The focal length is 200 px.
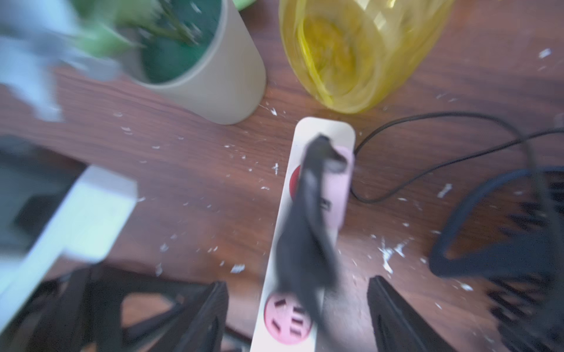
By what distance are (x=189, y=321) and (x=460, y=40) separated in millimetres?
247

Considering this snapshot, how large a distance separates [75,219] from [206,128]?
12.9 cm

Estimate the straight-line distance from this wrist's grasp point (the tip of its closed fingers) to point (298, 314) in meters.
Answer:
0.05

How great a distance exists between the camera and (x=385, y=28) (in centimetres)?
9.0

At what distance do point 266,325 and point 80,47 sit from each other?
17.0 cm

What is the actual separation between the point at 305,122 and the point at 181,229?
6.28 inches

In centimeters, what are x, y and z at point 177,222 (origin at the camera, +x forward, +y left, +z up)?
(20.1, 11.7, -4.3)

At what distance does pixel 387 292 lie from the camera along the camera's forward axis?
0.08 metres

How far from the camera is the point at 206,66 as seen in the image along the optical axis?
119 mm

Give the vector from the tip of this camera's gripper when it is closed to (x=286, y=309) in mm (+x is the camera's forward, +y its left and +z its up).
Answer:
(38, 4, -33)

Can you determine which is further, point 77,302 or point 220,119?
point 220,119

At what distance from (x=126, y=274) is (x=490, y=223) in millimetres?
267

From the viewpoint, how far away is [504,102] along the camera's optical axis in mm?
151

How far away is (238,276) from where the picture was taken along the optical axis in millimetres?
185

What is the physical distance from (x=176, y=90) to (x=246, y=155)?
0.08 m

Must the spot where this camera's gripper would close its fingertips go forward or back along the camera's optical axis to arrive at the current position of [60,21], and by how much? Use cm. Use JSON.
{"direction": "back", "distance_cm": 1.8}

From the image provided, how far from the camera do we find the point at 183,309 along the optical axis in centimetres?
7.7

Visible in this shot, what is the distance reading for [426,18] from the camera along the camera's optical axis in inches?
3.81

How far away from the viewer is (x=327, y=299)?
0.17 metres

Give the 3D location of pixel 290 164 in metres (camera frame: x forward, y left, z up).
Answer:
(0.150, 0.001, 0.009)

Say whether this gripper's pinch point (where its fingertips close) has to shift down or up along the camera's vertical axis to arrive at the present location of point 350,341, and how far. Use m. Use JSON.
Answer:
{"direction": "down", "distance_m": 0.077}

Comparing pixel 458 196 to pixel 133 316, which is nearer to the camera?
pixel 458 196

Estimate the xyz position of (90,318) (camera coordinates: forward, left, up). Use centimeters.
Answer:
(12.2, 12.5, -8.1)

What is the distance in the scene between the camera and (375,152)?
0.548 ft

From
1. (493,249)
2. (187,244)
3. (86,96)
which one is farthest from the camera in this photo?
(86,96)

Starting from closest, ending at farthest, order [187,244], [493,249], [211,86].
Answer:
1. [493,249]
2. [211,86]
3. [187,244]
